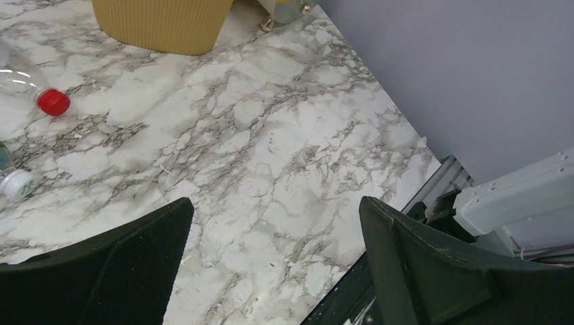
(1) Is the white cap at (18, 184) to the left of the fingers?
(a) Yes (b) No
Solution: a
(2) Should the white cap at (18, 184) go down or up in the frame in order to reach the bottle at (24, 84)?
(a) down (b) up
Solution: b
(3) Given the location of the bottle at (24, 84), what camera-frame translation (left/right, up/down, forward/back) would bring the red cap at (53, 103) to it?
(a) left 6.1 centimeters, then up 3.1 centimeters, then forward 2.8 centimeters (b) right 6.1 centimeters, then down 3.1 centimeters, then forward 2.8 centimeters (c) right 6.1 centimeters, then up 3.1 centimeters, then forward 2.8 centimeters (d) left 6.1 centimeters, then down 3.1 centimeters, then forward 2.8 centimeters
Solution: a
